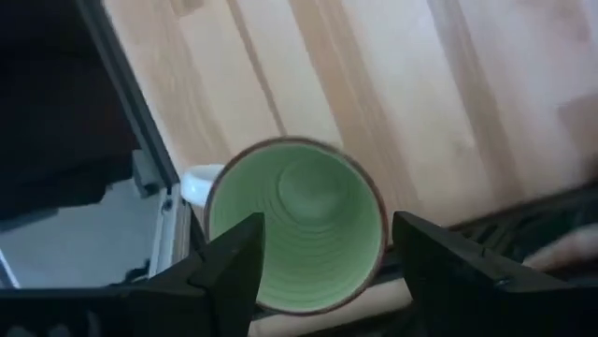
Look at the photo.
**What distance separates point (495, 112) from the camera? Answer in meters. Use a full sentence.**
From where the picture was taken, point (495, 112) is about 0.215 m away.

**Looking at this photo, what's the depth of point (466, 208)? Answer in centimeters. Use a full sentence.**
Point (466, 208) lies at roughly 22.7 cm from the camera.

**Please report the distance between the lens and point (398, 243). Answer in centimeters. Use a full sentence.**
Point (398, 243) appears at a camera distance of 10.1 cm.

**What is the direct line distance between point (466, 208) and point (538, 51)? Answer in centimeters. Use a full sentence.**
Going straight from point (466, 208) to point (538, 51) covers 11.8 cm.

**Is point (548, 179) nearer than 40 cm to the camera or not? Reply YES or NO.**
YES.

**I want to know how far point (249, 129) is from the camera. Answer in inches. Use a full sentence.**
In camera coordinates, point (249, 129) has a depth of 9.7 in.

